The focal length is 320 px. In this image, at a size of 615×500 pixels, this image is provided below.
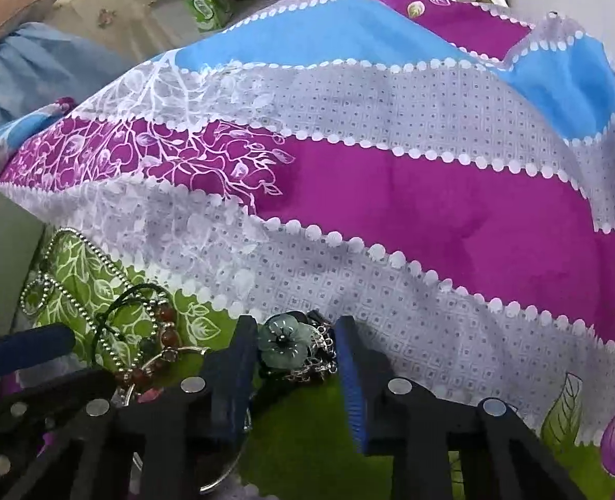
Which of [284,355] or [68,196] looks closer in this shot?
[284,355]

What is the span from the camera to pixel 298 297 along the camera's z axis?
0.131 meters

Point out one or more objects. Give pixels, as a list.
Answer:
- ball chain [79, 310]

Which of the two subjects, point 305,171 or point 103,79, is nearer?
point 305,171

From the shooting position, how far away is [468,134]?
0.139 metres

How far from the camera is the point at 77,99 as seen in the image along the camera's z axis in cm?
43.1

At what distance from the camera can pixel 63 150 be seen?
191 millimetres

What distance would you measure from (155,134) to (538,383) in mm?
250

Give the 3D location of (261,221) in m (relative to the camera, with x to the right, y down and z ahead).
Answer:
(-0.020, -0.013, 0.139)

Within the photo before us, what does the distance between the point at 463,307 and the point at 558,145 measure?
0.101m

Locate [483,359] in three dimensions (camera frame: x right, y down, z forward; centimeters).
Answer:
(7.2, 4.5, 11.0)

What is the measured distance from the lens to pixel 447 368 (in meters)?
0.111

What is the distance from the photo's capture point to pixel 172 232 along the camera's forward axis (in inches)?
5.90

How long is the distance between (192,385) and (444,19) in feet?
0.904

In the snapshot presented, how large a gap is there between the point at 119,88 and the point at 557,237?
297 mm

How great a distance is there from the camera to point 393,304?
0.118m

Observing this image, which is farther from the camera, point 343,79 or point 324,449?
point 343,79

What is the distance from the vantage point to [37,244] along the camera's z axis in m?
0.171
